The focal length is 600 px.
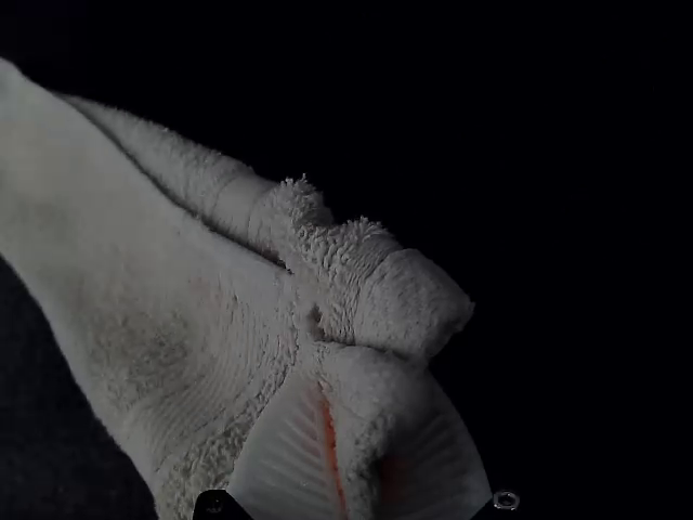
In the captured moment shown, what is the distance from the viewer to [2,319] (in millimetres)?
305
